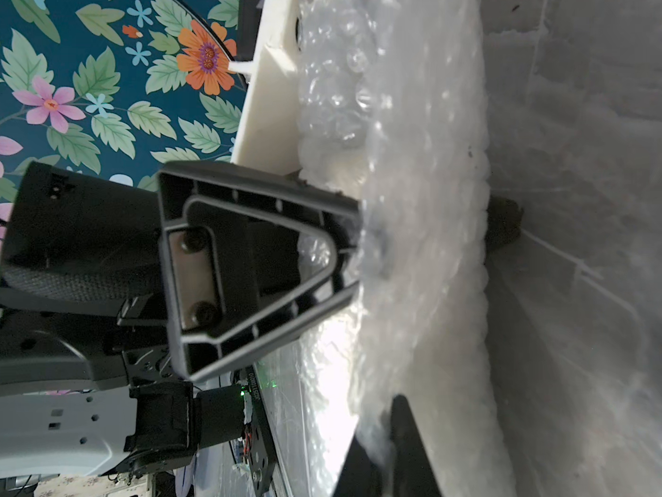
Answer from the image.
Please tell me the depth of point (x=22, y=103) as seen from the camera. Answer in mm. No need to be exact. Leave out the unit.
525

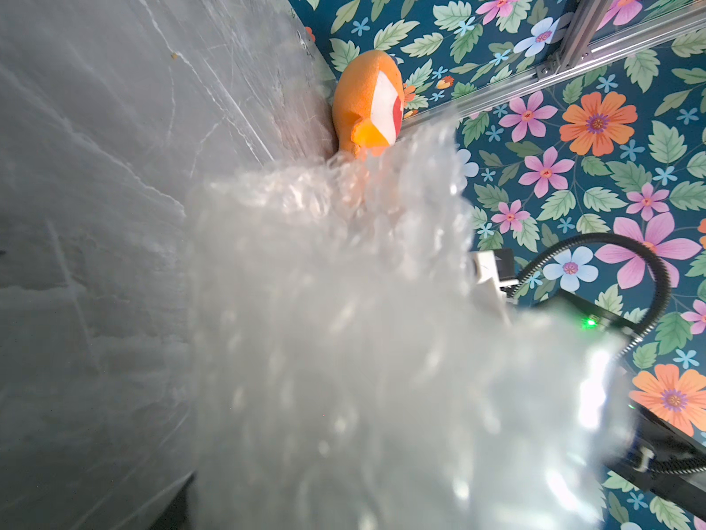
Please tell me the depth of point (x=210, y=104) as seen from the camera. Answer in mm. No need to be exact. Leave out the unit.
177

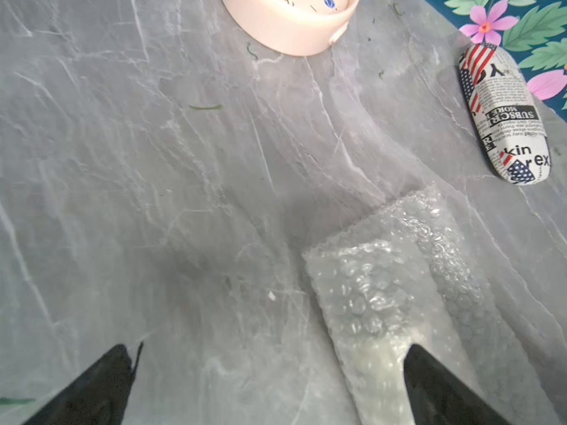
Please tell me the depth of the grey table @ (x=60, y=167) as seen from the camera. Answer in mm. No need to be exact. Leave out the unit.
153

